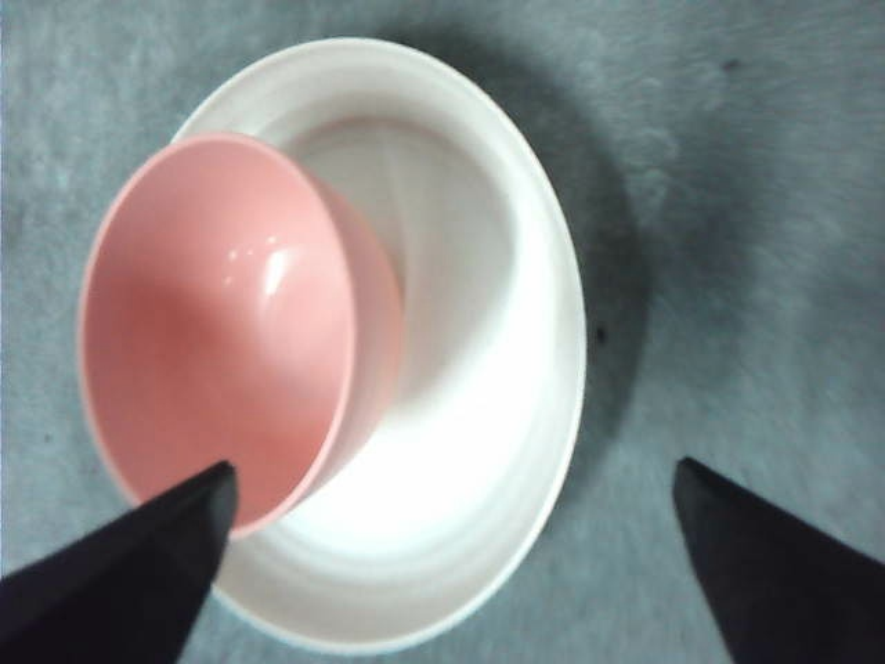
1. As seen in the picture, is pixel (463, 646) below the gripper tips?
yes
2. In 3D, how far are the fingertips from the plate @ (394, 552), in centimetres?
roughly 11cm
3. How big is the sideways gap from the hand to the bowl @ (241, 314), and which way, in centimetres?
9cm to the left
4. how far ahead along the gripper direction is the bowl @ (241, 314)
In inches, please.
roughly 5in
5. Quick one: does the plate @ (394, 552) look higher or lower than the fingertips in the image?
lower
